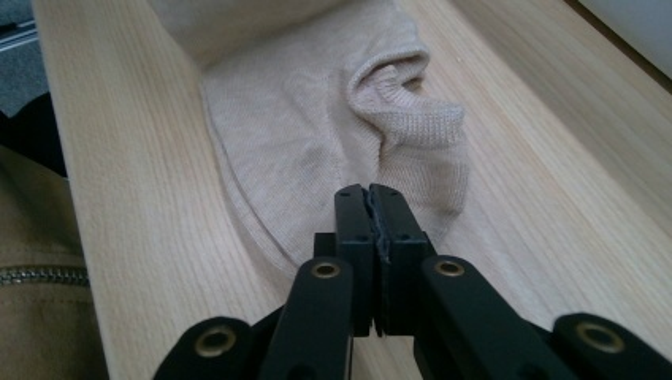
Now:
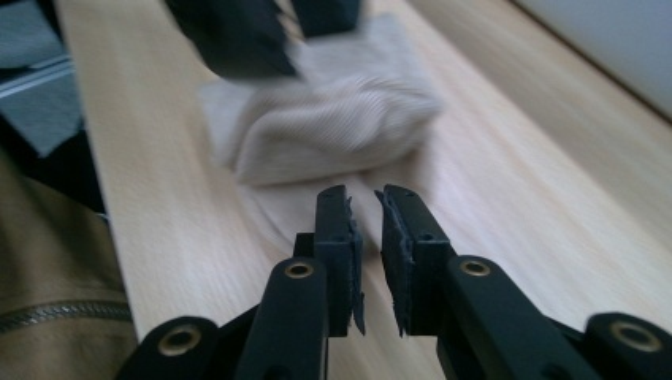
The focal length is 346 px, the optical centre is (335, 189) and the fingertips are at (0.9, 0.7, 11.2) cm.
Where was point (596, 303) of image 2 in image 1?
[592, 299]
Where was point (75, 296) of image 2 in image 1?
[34, 261]
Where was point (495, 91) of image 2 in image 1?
[502, 64]
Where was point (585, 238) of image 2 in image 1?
[586, 230]
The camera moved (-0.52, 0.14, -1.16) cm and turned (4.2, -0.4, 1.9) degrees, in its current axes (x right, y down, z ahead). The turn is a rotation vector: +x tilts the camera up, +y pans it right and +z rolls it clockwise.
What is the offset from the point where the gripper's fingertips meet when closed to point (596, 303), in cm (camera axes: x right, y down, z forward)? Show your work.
Match in image 1: (592, 299)
Lens distortion: small
With the camera's turn undone = (592, 299) rotated by (-4.2, 0.4, -1.9) degrees = (607, 319)
Shift in y = 319 - 303 = 16 px
Pixels from centre = 319 - 189 = 130 px
Depth = (focal length * move down - pixels from centre * move ahead) / shift = (346 * 0.14 - 130 * (-1.16)) / 16 = (48.44 - (-150.8)) / 16 = 199.24 / 16 = 12.5 cm
Right of the camera = (x - centre x) * depth / focal length = (596 - 335) * 12.5 / 346 = 9.4 cm
Down from the camera = (y - centre y) * depth / focal length = (303 - 189) * 12.5 / 346 = 4.1 cm
Offset = (right, down, depth) - fingertips = (9.4, 4.1, 12.5) - (0.9, 0.7, 11.2) = (8.5, 3.4, 1.3) cm
Would closing now pinch that exact spot? no
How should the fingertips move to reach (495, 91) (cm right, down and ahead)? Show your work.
Match in image 1: (502, 64)
Lens distortion: small
With the camera's turn undone = (502, 64) rotated by (-4.2, 0.4, -1.9) degrees = (497, 86)
Shift in y = 86 - 91 = -5 px, too small to triangulate
Estimated depth ~ 15.8 cm
Right of the camera ~ 7.4 cm
Down from the camera ~ -4.6 cm
Offset = (right, down, depth) - fingertips = (7.4, -4.6, 15.8) - (0.9, 0.7, 11.2) = (6.5, -5.3, 4.6) cm
Would closing now pinch that exact spot? no
